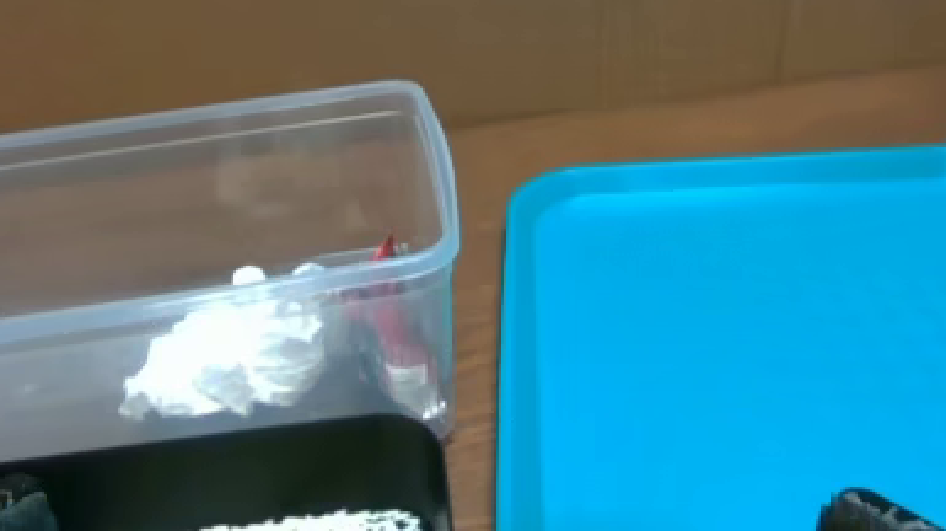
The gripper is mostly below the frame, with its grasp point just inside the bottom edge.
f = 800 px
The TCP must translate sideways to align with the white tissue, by 7 centimetres to the left.
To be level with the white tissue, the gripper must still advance 17 centimetres.
